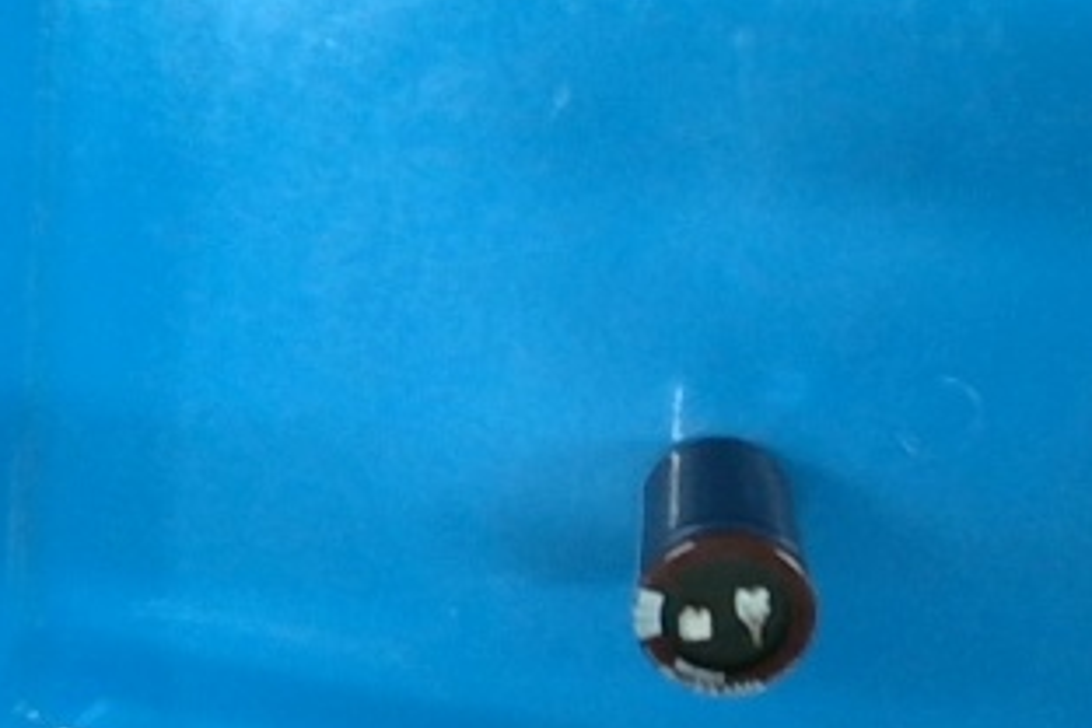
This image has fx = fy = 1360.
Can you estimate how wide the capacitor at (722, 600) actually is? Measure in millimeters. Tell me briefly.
It measures about 26 mm.

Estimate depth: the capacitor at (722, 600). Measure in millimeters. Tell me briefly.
It's about 222 mm away.

